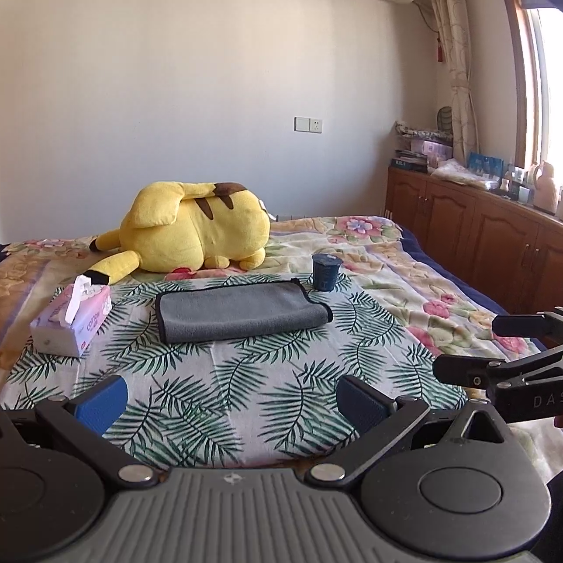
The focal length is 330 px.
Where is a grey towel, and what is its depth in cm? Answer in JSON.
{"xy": [242, 311], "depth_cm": 56.1}
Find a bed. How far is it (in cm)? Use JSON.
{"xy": [428, 280], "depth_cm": 77.5}
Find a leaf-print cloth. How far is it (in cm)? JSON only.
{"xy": [227, 385], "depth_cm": 41.3}
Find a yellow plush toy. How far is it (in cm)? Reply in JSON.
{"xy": [196, 225], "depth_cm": 76.5}
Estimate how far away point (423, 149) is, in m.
1.47
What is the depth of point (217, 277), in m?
0.75
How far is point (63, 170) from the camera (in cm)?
147.6
